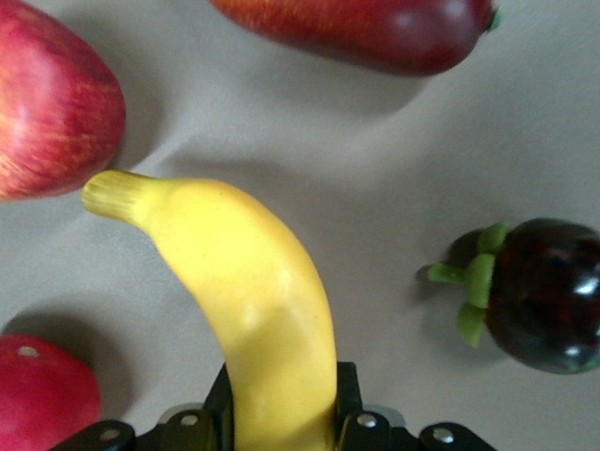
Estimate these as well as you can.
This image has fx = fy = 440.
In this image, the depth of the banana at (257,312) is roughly 5.0 inches.
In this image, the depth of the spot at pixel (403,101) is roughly 7.5 inches.
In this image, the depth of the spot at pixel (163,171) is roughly 7.9 inches.
